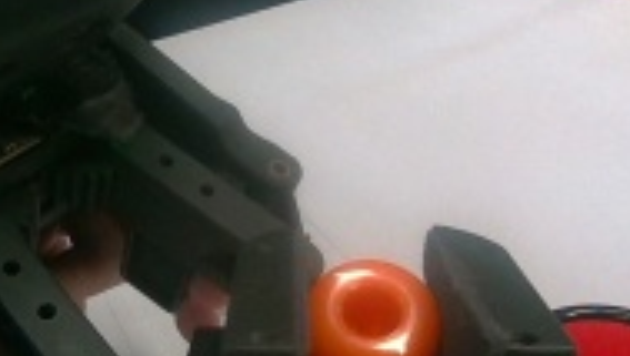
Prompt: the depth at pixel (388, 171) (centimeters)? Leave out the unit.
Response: 34.4

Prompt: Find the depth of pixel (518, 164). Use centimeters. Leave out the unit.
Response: 33.9

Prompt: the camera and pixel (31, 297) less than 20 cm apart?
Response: yes

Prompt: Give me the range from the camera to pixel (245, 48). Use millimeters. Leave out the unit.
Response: 479

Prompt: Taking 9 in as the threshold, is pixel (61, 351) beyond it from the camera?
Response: no

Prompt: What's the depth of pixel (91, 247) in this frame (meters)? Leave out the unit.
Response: 0.165

